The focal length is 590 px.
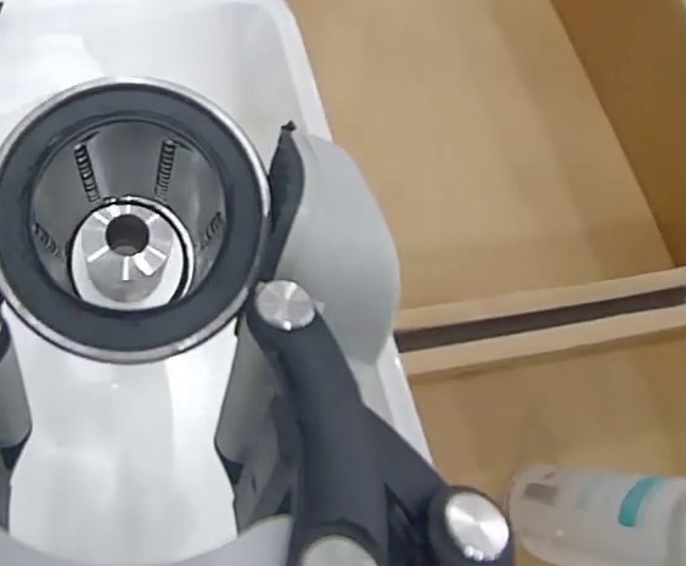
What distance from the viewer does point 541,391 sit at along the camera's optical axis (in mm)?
323

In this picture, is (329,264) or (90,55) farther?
(90,55)

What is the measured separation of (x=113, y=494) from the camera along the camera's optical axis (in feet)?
0.822

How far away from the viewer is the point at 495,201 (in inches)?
13.49

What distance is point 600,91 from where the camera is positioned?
380mm

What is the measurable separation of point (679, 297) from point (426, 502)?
23.7 centimetres

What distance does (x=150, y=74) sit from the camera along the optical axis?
24.0 cm

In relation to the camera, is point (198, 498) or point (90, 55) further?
point (198, 498)

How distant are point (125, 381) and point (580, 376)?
0.716ft

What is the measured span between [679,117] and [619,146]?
0.036 m

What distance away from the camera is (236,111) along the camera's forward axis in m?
0.274

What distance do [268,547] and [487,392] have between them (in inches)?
10.14

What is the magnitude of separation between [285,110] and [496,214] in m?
0.154

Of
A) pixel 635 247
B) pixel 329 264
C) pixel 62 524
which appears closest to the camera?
pixel 329 264

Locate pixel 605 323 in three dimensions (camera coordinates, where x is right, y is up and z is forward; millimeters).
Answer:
(97, -14, 264)

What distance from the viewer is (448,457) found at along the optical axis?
30.2 cm

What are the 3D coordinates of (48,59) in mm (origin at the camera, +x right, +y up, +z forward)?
(-117, 89, 207)

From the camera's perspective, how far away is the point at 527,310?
25.7 centimetres

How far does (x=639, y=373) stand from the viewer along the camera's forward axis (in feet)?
1.121

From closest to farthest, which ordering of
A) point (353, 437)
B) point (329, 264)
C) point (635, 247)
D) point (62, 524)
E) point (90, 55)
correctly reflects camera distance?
point (353, 437) → point (329, 264) → point (90, 55) → point (62, 524) → point (635, 247)

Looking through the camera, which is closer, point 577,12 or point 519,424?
point 519,424

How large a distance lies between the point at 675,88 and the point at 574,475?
0.667 feet

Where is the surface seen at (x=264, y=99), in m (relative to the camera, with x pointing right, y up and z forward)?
(-0.031, 0.077, 0.243)
